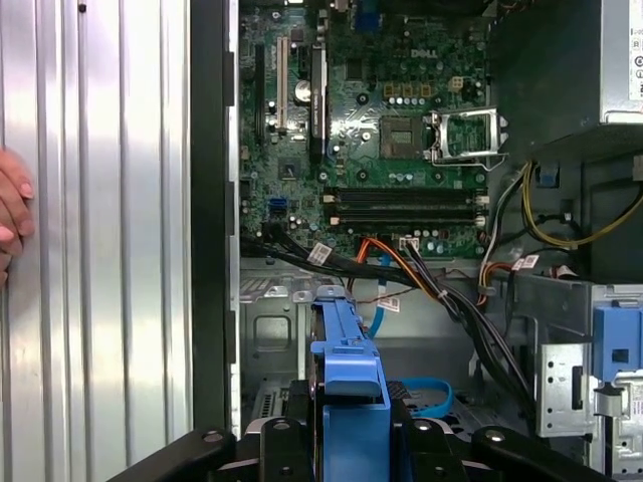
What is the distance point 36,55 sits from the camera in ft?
1.284

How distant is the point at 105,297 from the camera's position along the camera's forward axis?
39.8 cm

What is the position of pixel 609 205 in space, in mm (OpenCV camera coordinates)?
(276, -40, 375)

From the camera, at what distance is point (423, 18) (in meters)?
0.386

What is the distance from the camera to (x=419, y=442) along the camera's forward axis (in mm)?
107

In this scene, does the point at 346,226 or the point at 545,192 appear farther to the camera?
the point at 545,192

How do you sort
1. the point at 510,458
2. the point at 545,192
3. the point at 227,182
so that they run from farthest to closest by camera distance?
the point at 545,192 > the point at 227,182 > the point at 510,458

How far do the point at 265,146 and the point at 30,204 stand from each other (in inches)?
9.53

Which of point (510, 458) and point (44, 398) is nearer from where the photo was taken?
point (510, 458)

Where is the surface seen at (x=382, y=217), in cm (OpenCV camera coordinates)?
(6.0, -2.8, 38.6)

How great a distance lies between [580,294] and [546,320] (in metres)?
0.044

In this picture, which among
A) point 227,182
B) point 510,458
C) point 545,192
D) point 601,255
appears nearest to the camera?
point 510,458

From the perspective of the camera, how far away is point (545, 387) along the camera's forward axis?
0.836 feet

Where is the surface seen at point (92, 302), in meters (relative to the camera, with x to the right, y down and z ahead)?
(-0.228, 0.056, 0.397)

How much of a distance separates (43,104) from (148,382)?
297 millimetres

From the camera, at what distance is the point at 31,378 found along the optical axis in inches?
15.53

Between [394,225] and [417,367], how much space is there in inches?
6.04

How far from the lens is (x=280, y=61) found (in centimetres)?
37.4

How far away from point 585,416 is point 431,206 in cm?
21.1

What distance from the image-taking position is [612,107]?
0.257 meters

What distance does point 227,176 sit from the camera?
0.234m

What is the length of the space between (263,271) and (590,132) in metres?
0.292
